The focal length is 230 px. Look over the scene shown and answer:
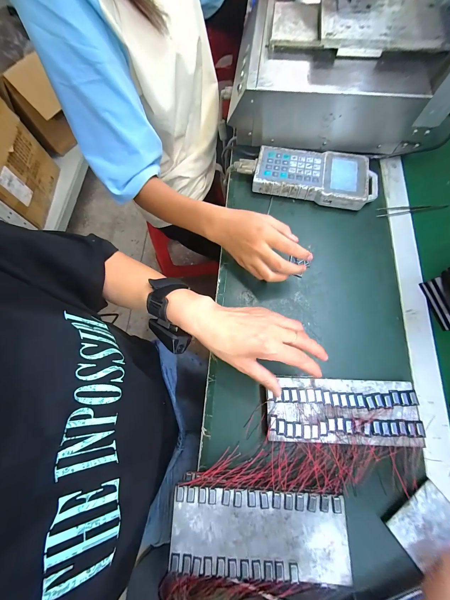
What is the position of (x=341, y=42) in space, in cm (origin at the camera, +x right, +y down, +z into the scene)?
(18.3, -40.3, 36.4)

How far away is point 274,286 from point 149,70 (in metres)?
0.449

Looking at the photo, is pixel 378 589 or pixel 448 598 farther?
pixel 378 589

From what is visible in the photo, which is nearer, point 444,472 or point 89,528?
point 89,528

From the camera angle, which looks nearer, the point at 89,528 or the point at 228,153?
the point at 89,528

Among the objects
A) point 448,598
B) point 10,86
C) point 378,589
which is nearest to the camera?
point 448,598

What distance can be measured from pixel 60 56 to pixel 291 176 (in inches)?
15.08

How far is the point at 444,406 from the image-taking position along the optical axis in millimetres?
329

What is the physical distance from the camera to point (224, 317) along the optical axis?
28.0 centimetres

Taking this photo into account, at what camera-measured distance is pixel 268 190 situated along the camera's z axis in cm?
43.6

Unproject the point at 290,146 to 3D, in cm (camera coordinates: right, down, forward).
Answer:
(13.0, -30.3, 46.0)

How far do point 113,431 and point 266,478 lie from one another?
7.79 inches

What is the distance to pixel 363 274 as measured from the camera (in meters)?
0.398

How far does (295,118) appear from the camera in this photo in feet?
1.359

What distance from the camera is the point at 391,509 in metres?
0.295

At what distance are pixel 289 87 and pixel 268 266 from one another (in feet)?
0.991

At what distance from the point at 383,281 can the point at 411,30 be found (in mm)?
376

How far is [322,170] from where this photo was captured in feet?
1.407

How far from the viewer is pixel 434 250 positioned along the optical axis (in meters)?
0.425

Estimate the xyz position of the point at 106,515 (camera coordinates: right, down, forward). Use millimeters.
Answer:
(-106, 192, 207)

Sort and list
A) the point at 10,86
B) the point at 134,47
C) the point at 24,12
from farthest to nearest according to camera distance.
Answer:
the point at 10,86 → the point at 134,47 → the point at 24,12

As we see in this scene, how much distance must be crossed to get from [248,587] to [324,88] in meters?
0.707

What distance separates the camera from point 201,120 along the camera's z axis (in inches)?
21.75
